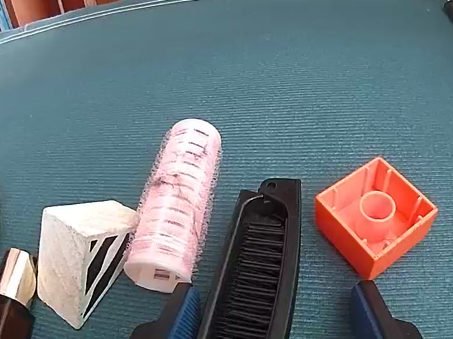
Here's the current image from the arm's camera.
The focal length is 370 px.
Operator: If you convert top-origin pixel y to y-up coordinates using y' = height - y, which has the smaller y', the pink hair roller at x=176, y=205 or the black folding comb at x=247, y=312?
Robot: the black folding comb
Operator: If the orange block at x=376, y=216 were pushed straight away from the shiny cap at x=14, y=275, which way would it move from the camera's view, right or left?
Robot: right
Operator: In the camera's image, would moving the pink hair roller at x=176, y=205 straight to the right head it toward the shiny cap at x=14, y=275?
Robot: no
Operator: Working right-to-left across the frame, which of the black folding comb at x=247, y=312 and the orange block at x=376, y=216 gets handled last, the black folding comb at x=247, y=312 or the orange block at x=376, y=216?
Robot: the black folding comb
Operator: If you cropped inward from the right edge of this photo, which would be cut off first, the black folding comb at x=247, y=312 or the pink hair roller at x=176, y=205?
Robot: the black folding comb
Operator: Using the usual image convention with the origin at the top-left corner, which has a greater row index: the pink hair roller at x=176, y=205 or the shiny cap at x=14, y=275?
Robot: the shiny cap
